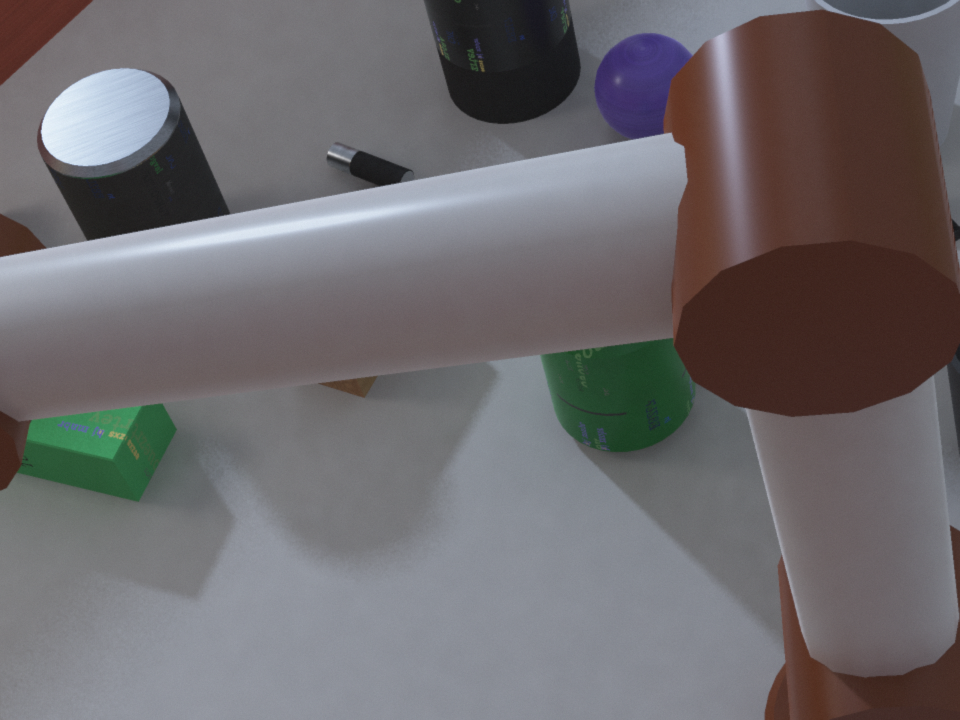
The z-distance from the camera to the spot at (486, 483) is 86.3 cm.
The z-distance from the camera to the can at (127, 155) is 88.1 cm.
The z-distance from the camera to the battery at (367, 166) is 98.2 cm.
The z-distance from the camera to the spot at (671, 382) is 82.6 cm.
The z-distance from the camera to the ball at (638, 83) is 93.1 cm.
